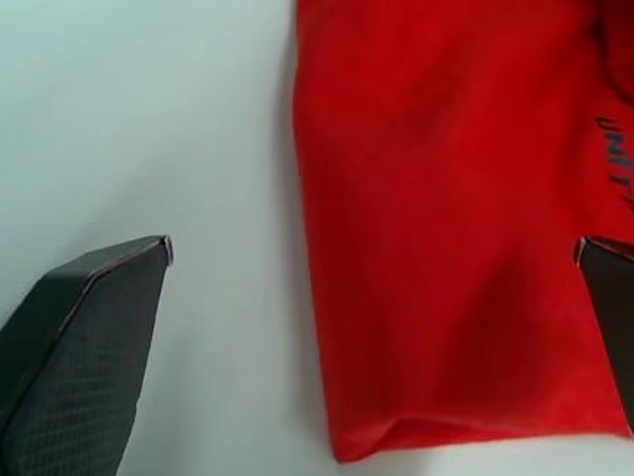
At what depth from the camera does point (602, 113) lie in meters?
0.17

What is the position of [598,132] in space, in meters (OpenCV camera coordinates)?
(0.083, -0.031, 0.162)

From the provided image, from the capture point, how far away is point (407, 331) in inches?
4.37

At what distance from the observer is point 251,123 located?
0.506 feet

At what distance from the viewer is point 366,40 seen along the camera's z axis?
0.15 meters

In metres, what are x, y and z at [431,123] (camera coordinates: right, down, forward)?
(0.030, -0.030, 0.147)

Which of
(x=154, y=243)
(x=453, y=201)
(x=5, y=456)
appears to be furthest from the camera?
(x=453, y=201)

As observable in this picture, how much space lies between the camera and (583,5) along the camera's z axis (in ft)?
0.58

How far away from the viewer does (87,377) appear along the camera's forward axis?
72 mm

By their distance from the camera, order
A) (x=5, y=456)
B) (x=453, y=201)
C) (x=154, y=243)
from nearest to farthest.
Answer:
(x=5, y=456)
(x=154, y=243)
(x=453, y=201)

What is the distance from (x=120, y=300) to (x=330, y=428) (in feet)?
0.17

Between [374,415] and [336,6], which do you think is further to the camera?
[336,6]

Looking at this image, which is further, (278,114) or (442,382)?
(278,114)

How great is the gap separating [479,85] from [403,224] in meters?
0.06

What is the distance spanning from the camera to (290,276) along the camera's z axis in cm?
13.7

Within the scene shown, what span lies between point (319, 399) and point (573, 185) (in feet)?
0.30

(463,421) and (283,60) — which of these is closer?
(463,421)

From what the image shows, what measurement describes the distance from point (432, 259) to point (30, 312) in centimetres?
7.9

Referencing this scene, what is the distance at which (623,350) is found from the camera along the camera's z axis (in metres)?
0.09

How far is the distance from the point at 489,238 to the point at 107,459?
0.09m

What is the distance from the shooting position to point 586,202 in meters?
0.15

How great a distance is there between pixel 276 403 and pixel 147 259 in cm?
4.7

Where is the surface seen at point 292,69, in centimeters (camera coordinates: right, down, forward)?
(-0.7, -5.0, 16.7)
